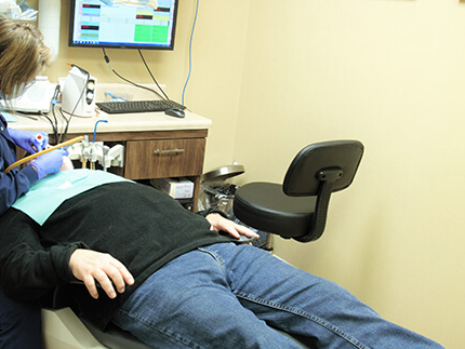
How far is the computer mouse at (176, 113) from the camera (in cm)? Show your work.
Opposite edges: (164, 111), (185, 114)
True span ≈ 9.9 cm
Apparent span = sqrt((185 - 164)^2 + (114 - 111)^2) = 21 px
Focal length ≈ 560 px
Distance = focal length * true span / apparent span = 560 * 9.9 / 21 = 264.0 cm
